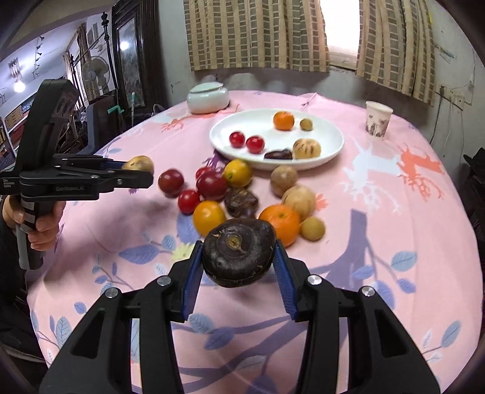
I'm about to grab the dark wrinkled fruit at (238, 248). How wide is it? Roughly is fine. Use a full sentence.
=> Measured across, the dark wrinkled fruit at (238, 248) comes to 4 cm.
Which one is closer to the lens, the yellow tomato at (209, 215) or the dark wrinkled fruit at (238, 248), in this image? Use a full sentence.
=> Between the dark wrinkled fruit at (238, 248) and the yellow tomato at (209, 215), the nearer to the camera turns out to be the dark wrinkled fruit.
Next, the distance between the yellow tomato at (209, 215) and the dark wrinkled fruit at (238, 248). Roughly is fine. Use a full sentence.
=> The actual distance between the yellow tomato at (209, 215) and the dark wrinkled fruit at (238, 248) is close to 9 cm.
